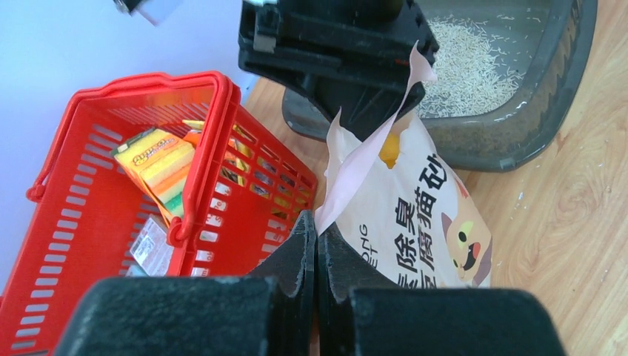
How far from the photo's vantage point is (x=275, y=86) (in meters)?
0.600

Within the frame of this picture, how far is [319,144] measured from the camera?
51.4 cm

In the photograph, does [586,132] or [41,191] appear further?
[41,191]

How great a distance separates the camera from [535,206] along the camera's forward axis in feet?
1.140

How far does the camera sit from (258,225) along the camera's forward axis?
1.193 feet

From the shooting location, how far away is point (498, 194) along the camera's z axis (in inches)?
14.52

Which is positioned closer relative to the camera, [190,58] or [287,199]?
[287,199]

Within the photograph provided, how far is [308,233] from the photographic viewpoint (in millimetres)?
116

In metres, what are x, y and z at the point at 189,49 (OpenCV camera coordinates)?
(-0.224, -0.226, 0.546)

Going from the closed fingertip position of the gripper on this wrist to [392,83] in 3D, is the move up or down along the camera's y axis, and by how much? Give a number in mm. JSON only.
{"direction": "up", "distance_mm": 69}

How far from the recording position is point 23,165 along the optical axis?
17.53 inches

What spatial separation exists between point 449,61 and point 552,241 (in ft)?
0.841

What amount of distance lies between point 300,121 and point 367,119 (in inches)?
9.96

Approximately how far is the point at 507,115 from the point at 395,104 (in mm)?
145

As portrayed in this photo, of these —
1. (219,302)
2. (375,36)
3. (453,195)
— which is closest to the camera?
(219,302)

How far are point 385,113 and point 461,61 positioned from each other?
29.5 cm

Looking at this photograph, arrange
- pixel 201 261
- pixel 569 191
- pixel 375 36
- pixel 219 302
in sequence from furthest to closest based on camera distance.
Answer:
pixel 569 191 > pixel 201 261 > pixel 375 36 > pixel 219 302

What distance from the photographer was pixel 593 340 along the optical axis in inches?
11.68

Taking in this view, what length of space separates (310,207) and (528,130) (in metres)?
0.290

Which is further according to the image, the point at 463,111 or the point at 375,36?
the point at 463,111

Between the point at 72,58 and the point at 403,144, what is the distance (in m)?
0.481

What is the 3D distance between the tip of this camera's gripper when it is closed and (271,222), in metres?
0.248

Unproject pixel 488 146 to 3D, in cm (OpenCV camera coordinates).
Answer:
(16.1, -3.3, 30.4)

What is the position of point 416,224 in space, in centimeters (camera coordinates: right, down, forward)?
(6.0, 2.7, 19.8)

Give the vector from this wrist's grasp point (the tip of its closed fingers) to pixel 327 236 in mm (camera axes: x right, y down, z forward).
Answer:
(4, 2, -36)

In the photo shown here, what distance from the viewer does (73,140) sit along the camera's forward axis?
0.440 meters

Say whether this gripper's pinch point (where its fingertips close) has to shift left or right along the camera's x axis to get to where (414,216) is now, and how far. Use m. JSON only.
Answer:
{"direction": "right", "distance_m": 0.060}
